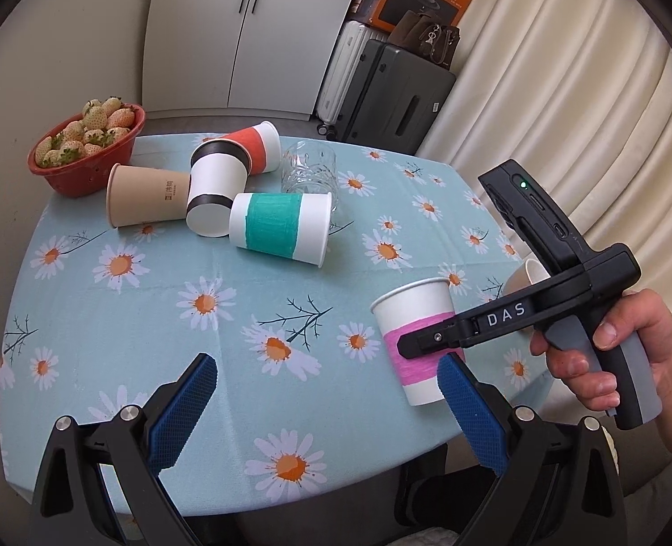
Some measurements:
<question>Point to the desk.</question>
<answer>column 149, row 302</answer>
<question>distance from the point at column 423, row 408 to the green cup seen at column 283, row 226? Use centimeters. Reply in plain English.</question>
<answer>They're about 21.3 centimetres apart.</answer>
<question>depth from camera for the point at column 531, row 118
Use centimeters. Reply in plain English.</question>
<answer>The camera is 72.1 centimetres from the point at column 531, row 118.</answer>
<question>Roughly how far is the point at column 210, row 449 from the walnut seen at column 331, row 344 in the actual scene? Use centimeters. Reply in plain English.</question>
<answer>I'd need a view that shows the walnut, and this one doesn't.</answer>
